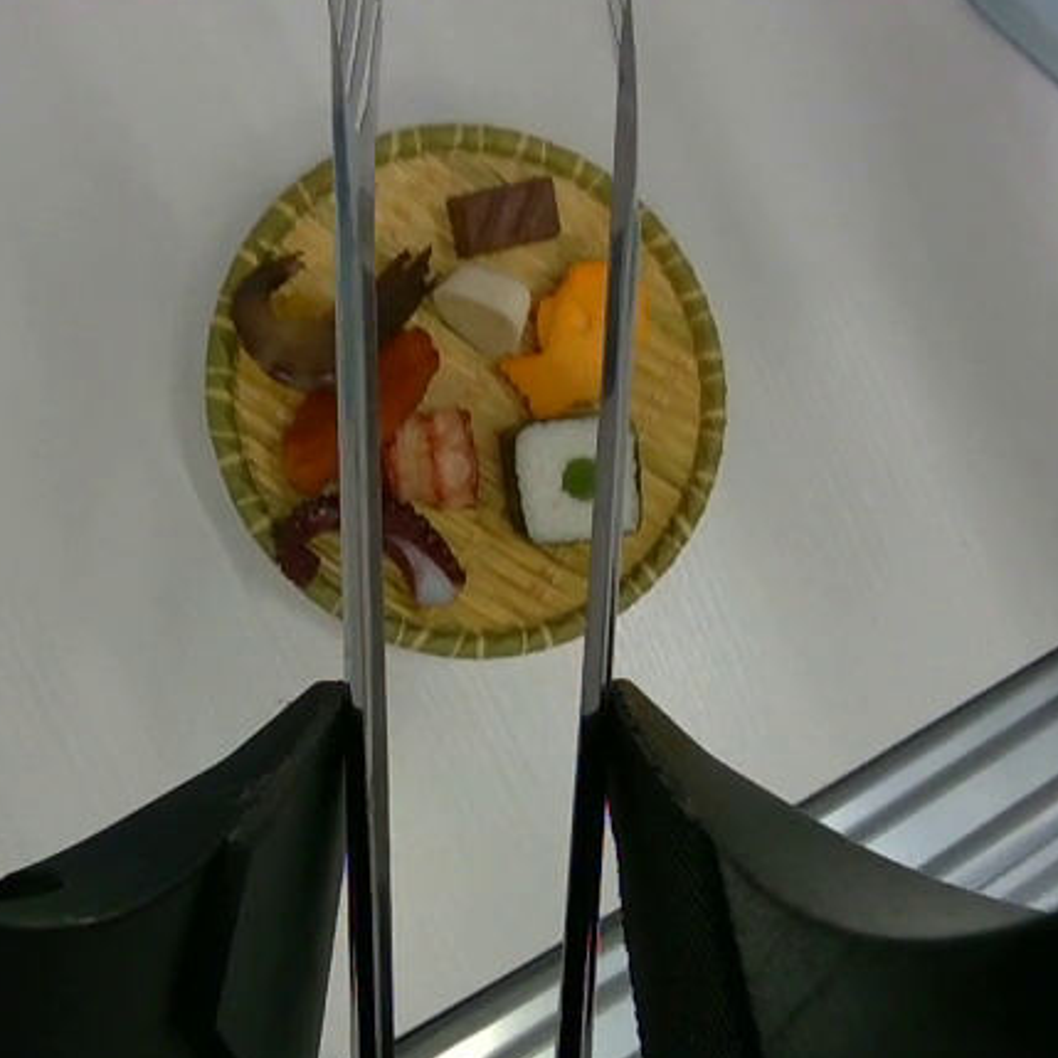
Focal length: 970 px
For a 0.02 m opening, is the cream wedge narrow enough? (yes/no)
no
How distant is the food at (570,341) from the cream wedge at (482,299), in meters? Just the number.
0.036
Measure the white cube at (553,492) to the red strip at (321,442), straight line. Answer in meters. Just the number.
0.076
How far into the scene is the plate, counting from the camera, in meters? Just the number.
0.303
